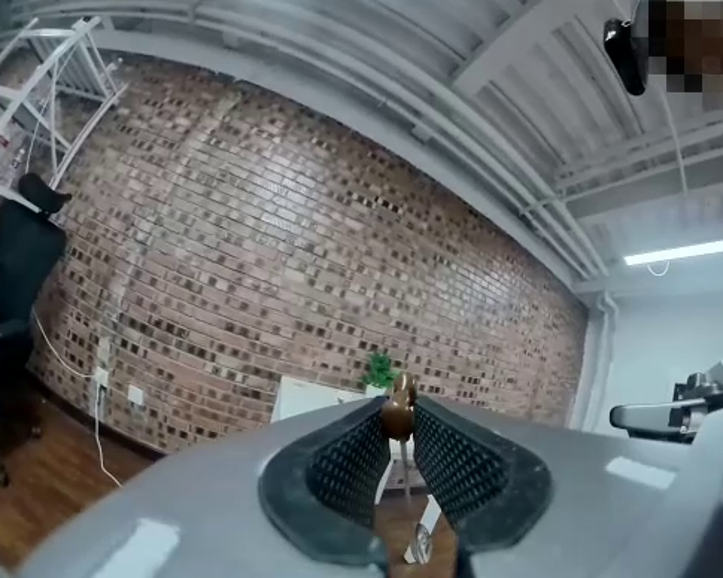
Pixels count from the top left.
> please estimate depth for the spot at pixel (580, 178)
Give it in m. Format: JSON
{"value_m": 1.232}
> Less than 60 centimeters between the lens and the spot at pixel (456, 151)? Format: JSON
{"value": false}
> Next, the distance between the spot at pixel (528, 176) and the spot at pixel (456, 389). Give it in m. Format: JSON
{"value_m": 1.711}
